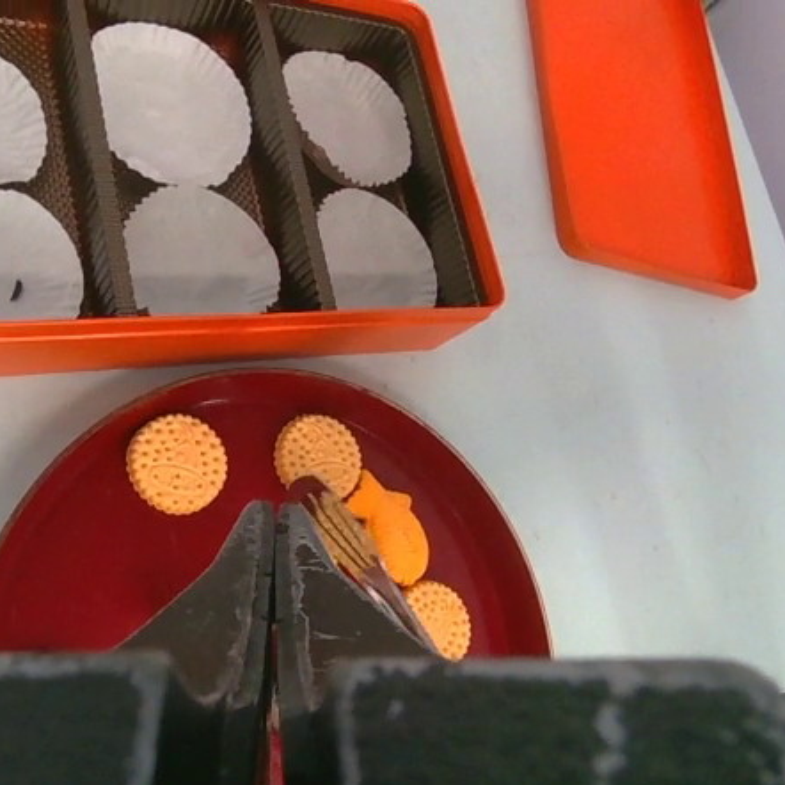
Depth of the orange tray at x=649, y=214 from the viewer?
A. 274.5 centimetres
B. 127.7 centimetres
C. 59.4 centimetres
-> C.
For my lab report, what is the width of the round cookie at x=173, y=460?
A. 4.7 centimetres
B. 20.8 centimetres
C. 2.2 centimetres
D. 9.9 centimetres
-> A.
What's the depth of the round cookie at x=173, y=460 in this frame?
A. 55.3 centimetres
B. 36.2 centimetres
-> B.
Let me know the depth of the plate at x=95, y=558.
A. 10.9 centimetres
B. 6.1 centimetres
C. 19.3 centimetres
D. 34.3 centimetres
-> D.
